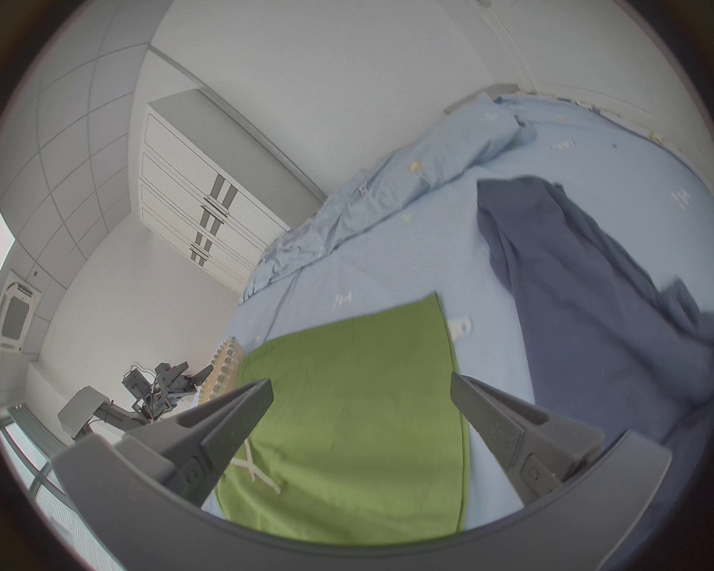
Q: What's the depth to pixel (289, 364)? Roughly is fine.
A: 0.35 meters
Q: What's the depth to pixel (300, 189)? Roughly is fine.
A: 1.47 meters
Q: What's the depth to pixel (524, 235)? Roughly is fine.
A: 0.17 meters
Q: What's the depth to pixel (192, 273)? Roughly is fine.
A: 1.97 meters
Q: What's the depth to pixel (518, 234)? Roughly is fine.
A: 0.17 meters
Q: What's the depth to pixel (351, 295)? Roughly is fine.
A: 0.37 meters
